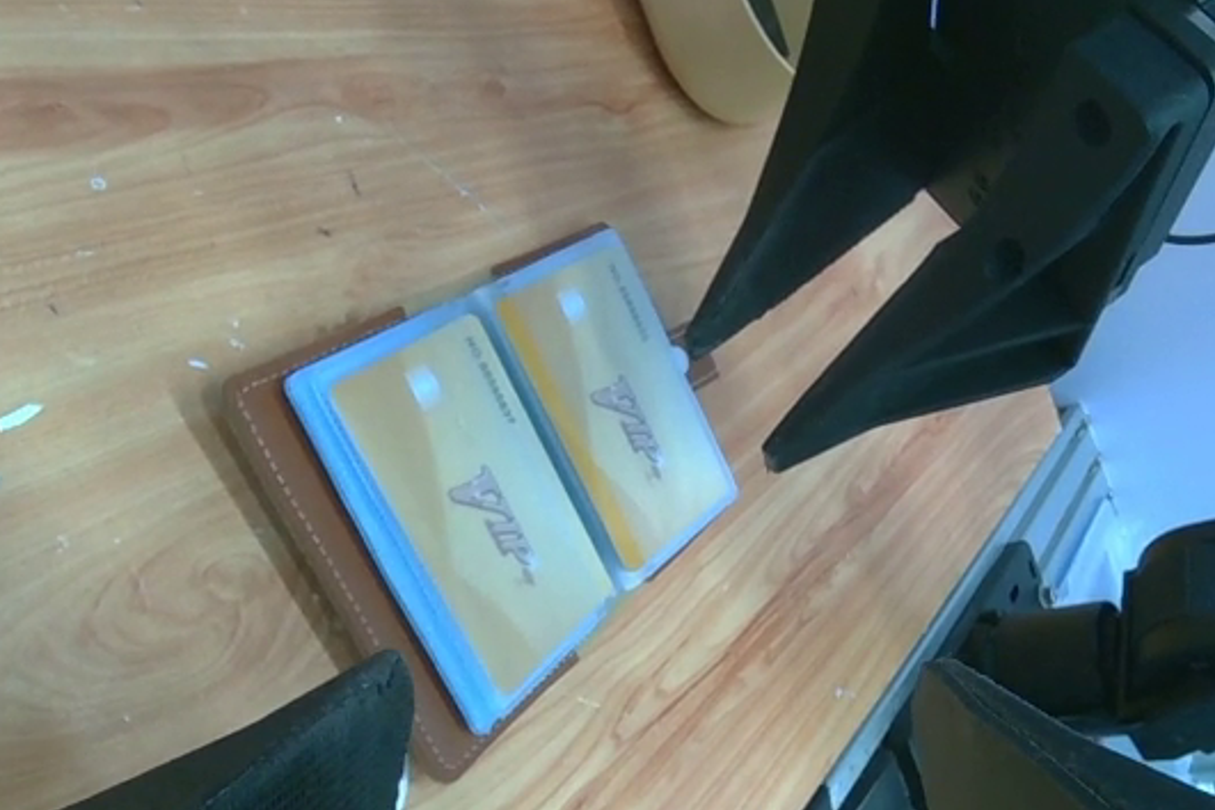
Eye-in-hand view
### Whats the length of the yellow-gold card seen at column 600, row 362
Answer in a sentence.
From one end to the other, the yellow-gold card seen at column 600, row 362 is roughly 0.093 m.

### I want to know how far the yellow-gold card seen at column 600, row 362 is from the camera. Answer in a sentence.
The yellow-gold card seen at column 600, row 362 has a depth from the camera of 0.287 m.

